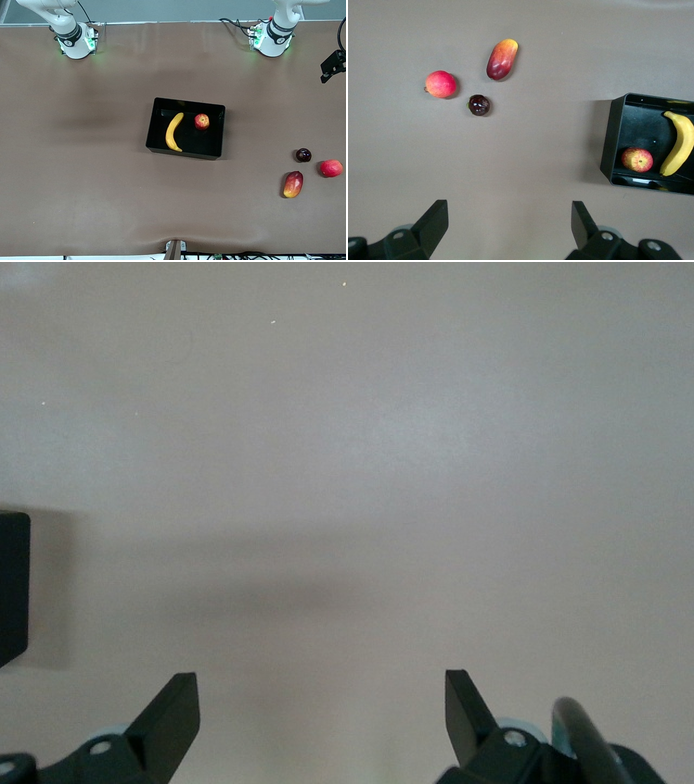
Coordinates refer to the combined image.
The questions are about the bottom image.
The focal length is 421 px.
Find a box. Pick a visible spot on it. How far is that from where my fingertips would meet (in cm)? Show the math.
Where the fingertips would meet: at (322, 678), depth ≈ 16.4 cm
Box: at (12, 588), depth ≈ 60.2 cm
Ahead = object depth - fingertip depth = 60.2 - 16.4 = 43.8 cm
Right of the fingertips ≈ -47.8 cm
Down from the fingertips ≈ 3.3 cm
Total distance = sqrt(ahead^2 + right^2 + down^2) = sqrt(43.8^2 + (-47.8)^2 + 3.3^2) = 64.9 cm
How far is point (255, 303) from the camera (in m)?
0.591
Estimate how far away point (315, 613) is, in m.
0.641
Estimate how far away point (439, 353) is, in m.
0.595
